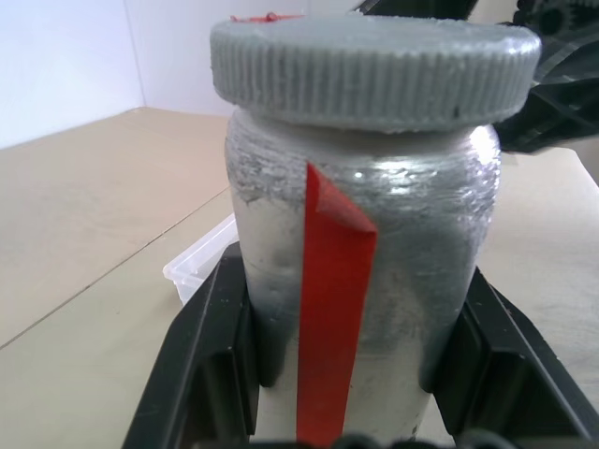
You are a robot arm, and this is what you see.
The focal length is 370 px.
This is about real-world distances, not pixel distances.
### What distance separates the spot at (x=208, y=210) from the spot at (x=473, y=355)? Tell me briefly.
34.4cm

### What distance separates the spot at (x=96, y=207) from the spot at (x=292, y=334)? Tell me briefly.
38.6cm

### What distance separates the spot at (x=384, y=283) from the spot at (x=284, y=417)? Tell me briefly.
4.1cm

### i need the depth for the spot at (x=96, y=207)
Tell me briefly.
I'd estimate 38.4cm.

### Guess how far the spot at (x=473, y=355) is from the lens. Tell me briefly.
The depth is 6.2cm.

